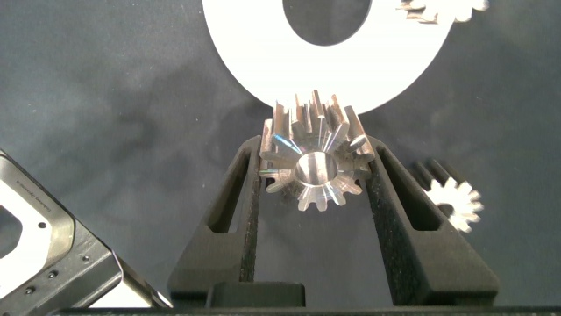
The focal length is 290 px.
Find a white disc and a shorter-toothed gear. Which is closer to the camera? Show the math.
White disc: pixel (365, 68), depth ≈ 16.9 cm
Shorter-toothed gear: pixel (316, 148), depth ≈ 10.1 cm
Comparison: 10.1 < 16.9
Closer: shorter-toothed gear
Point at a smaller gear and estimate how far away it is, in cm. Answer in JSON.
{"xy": [454, 196], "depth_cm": 17.6}
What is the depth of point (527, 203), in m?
0.210
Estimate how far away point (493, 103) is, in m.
0.180
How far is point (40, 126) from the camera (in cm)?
20.4
